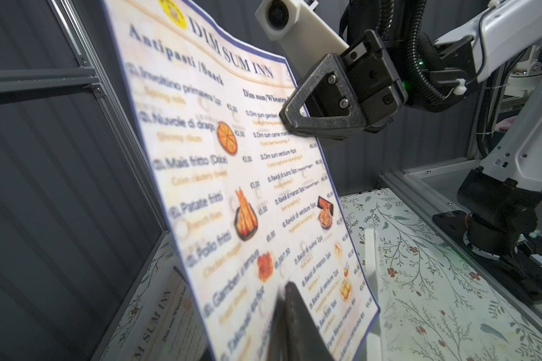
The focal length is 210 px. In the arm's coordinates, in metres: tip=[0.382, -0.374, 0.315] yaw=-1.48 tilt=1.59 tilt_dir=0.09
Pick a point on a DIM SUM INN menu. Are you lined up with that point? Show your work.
DIM SUM INN menu: pixel (250, 201)
Spot straight below the gripper: (264, 292)
Gap right in the picture ≈ 0.003 m
Gap up in the picture ≈ 0.016 m
Picture right, in the arm's axes = (cos(yaw), sin(yaw)) = (cos(-1.48), sin(-1.48)) = (0.091, -0.996)
Picture up, in the arm's axes = (-sin(yaw), cos(yaw)) = (0.996, 0.091)
Move = gap right × picture right + gap up × picture up = 0.003 × (0.091, -0.996) + 0.016 × (0.996, 0.091) = (0.016, -0.002) m
New position = tip + move = (0.382, -0.374) + (0.016, -0.002) = (0.398, -0.376) m
Length of the move = √(0.016² + (-0.002)²) = 0.016 m
Lined up (within 0.02 m)? 0.016 < 0.02, so yes
